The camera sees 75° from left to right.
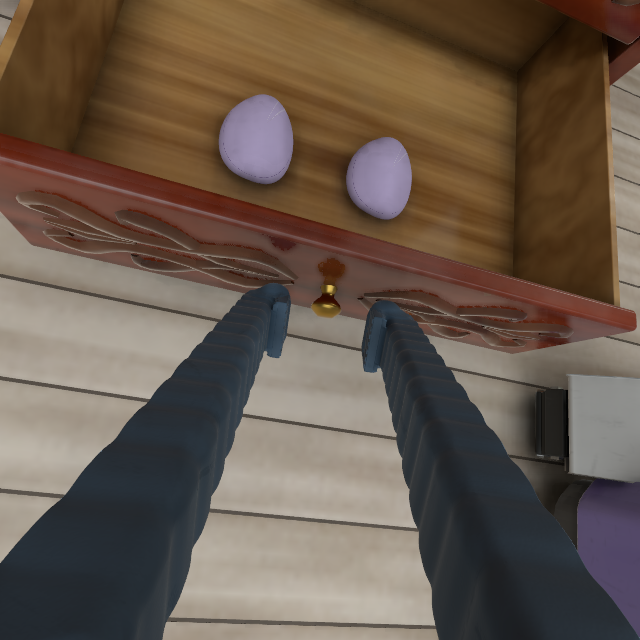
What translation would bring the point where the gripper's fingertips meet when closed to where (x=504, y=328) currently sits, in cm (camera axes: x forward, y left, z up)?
(5.7, -15.4, -0.3)

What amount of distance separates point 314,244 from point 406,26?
0.407m

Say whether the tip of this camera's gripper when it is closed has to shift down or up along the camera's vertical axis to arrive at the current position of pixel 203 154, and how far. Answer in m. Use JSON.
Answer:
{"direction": "up", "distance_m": 0.161}

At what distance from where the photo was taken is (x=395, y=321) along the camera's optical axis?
27.6 centimetres

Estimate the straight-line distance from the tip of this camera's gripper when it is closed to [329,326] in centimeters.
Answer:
17.4

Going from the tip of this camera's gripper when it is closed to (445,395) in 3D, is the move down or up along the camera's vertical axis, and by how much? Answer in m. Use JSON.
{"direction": "down", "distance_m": 0.024}

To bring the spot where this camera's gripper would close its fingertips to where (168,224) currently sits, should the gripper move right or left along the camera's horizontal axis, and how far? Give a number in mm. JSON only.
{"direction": "left", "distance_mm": 101}

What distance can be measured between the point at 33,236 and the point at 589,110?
0.516 metres

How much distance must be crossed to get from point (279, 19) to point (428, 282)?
36.1cm

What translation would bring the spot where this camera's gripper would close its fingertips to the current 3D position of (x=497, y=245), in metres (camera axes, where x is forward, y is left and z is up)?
(0.174, -0.198, 0.089)

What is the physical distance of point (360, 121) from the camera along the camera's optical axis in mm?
457

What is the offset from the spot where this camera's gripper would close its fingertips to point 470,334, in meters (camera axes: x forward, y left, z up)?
(0.103, -0.141, -0.010)

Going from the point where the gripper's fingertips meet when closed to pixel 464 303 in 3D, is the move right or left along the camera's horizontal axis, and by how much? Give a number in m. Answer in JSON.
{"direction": "right", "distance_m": 0.108}

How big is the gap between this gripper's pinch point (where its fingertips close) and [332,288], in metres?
0.040

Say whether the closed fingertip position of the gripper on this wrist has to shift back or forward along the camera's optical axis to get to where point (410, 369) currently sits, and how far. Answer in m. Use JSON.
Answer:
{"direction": "back", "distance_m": 0.121}

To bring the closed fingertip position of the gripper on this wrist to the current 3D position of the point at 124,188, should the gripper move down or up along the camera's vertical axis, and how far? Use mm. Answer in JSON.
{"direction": "up", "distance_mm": 79}

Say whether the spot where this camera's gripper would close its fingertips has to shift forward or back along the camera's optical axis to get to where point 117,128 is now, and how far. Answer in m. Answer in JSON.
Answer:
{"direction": "forward", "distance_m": 0.073}

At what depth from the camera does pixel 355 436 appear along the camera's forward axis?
1.503 ft

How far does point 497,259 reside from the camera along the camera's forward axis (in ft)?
1.549

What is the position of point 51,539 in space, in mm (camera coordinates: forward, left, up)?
(65, 42, -34)
